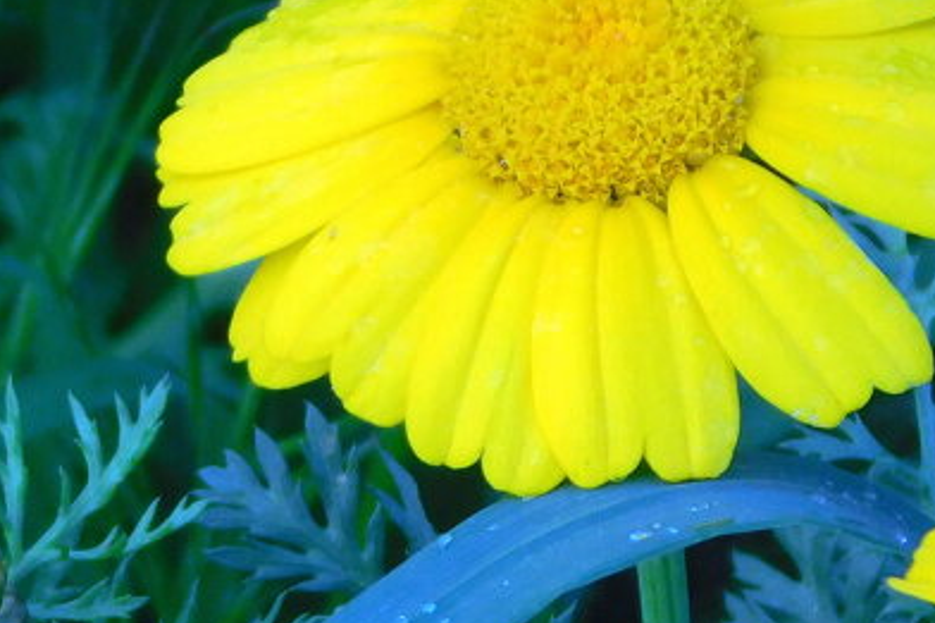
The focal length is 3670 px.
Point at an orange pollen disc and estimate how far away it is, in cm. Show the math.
Pixel: (599, 75)
Edges: (447, 87), (757, 60)
Span in the image = √((757 - 447)² + (87 - 60)²) = 311 px
Real span ≈ 1.7 cm
Depth = focal length × real span / span in the image = 3670 × 1.7 / 311 = 20.1 cm
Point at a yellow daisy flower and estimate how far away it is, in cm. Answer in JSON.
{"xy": [602, 156], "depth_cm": 19.4}
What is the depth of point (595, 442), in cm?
19.0
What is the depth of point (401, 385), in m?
0.195
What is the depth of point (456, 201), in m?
0.197
